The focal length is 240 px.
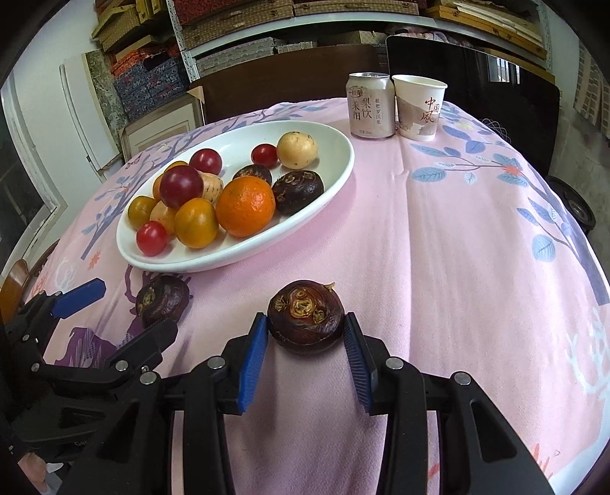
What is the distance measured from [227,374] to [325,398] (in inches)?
2.21

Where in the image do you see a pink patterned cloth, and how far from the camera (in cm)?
[457,236], 14.6 cm

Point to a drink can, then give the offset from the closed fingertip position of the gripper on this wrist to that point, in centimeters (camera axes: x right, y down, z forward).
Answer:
(371, 104), offset (7.8, -22.9, 10.7)

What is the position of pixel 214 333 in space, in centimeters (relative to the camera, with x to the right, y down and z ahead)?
(-5.9, 4.7, 13.8)

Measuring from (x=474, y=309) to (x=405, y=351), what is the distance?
0.165 ft

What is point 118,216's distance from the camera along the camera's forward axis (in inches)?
10.92

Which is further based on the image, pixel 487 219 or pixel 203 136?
pixel 203 136

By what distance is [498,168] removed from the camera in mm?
182

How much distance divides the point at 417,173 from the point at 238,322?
20.8 cm

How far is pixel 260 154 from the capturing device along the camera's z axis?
23.1 cm

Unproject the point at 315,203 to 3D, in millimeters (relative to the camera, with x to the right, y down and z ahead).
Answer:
(6, -35, 145)

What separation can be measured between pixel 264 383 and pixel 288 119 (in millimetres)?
406

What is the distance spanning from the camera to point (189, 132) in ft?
1.504

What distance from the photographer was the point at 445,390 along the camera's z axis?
64mm

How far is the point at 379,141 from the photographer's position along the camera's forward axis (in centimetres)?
26.9

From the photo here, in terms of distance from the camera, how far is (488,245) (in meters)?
0.133

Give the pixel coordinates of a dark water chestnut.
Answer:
(305, 316)

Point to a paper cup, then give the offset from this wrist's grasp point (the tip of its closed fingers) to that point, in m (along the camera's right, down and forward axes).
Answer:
(418,106), offset (0.135, -0.223, 0.088)

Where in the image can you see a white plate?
(336, 178)

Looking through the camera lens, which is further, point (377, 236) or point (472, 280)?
point (377, 236)

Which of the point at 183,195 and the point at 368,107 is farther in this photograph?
the point at 368,107

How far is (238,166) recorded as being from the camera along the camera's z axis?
27.1 cm
